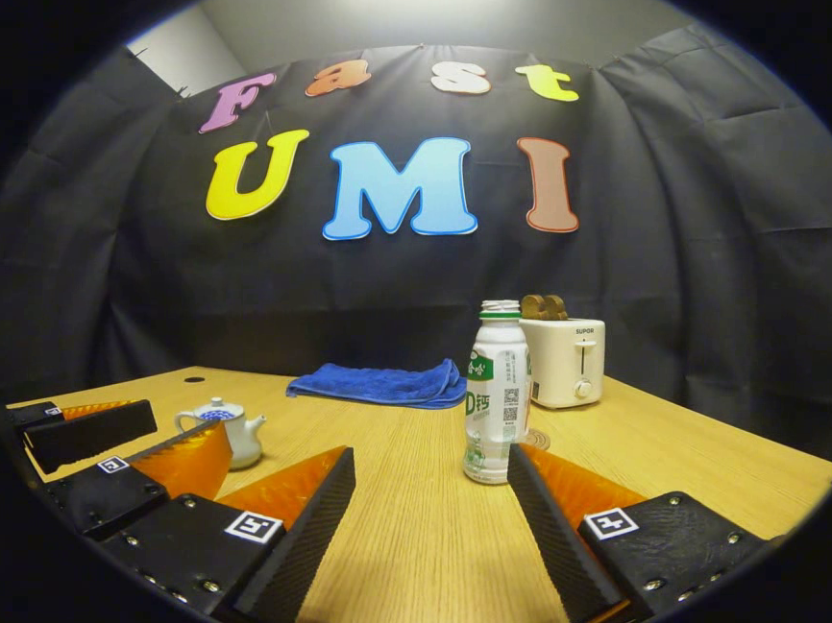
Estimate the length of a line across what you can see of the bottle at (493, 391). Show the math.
True size ≈ 5.6 cm
Edge pixels: (467, 390), (528, 393)
Size in pixels = sqrt((528 - 467)^2 + (393 - 390)^2) = 61 px
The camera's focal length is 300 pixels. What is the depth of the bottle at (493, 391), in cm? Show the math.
Depth = focal length * true size / size in pixels = 300 * 5.6 / 61 = 27.5 cm
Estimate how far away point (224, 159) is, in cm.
63.1
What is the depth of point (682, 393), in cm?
58.4
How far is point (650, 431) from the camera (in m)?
0.32
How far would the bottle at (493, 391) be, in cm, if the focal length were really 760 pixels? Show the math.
Depth = focal length * true size / size in pixels = 760 * 5.6 / 61 = 69.8 cm
